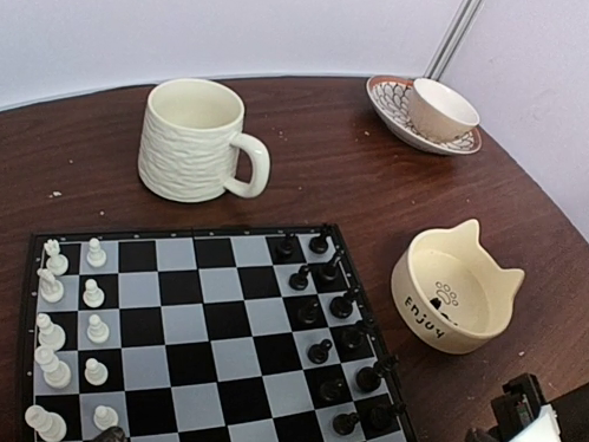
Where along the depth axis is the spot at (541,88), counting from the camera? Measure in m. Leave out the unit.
0.654

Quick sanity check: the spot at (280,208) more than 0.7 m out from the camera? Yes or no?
no

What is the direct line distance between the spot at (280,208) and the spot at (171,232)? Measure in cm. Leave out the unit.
12.1

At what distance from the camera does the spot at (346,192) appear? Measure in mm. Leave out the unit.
454

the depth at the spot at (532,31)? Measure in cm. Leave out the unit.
63.5

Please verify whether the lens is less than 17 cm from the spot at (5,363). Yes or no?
no

